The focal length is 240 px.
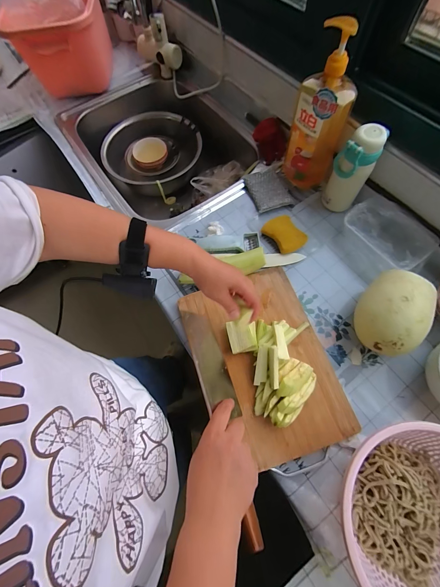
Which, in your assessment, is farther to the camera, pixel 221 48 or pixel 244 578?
pixel 221 48

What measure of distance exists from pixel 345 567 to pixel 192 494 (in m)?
0.291

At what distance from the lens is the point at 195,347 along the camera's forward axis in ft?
1.610

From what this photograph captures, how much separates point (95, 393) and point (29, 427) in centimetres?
8.6

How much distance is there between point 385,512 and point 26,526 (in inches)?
17.59

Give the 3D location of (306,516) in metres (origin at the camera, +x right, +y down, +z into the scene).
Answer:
(0.137, 0.354, 0.388)

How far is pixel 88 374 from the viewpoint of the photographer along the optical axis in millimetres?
260

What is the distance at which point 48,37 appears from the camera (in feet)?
2.133

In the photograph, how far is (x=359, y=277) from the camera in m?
0.535

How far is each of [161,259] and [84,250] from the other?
0.092 metres

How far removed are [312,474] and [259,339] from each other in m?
0.234

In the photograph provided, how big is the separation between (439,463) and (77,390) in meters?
0.547

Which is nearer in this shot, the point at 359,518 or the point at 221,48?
the point at 359,518

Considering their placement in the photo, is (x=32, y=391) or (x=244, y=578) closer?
(x=32, y=391)

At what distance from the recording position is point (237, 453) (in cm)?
28.9

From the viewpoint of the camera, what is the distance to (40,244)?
273mm

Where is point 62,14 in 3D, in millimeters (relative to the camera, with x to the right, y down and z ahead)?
(-431, -762, 670)

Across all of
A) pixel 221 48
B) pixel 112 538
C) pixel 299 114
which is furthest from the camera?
pixel 221 48

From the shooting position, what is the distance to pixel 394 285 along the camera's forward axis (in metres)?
0.417

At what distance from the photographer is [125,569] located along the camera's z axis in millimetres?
200

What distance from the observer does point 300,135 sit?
21.22 inches

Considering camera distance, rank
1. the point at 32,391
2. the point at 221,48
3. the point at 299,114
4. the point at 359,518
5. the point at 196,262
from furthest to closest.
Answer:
the point at 221,48
the point at 299,114
the point at 359,518
the point at 196,262
the point at 32,391

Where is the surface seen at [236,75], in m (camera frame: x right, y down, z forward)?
(0.049, -0.661, 0.743)
